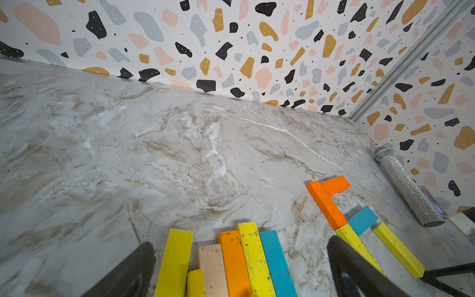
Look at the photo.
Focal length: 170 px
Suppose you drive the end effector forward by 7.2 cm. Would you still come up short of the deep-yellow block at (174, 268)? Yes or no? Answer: no
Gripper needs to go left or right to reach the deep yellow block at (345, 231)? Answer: right
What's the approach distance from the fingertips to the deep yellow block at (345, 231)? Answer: 145 mm
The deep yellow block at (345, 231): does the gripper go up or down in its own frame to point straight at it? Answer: down
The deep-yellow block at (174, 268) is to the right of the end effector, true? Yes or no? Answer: no
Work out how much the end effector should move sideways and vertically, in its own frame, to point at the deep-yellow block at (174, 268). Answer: 68 mm to the left, then 102 mm down
